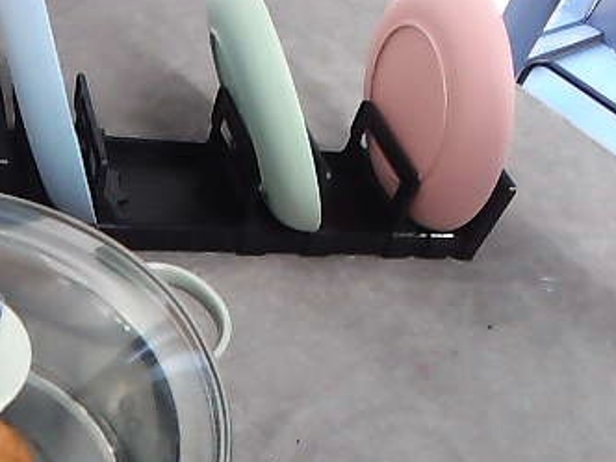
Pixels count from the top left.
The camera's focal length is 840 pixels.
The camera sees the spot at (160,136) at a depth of 73.3 cm.
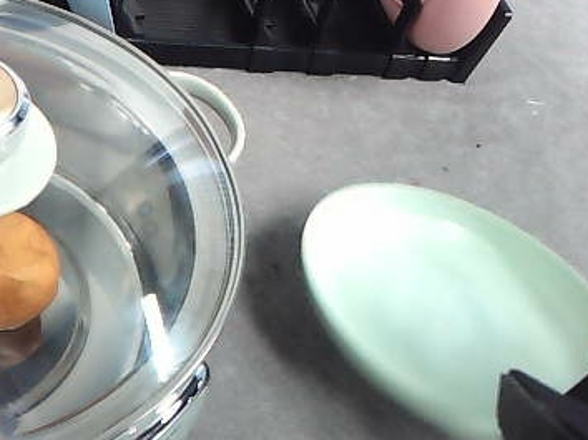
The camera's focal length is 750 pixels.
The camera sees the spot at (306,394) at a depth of 46.1 cm.
